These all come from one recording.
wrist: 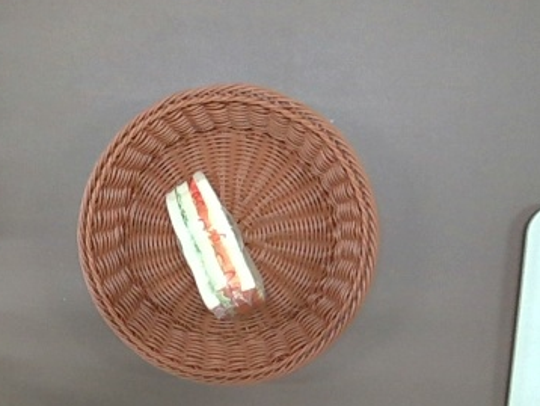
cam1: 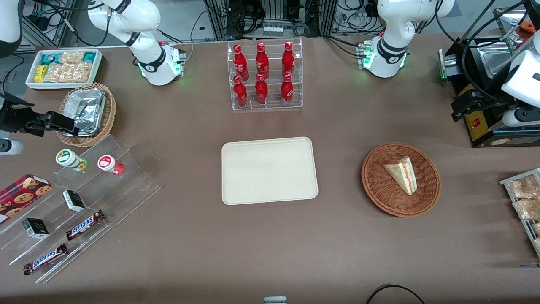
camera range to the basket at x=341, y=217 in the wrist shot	59.6 centimeters.
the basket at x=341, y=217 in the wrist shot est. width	29.5 centimeters.
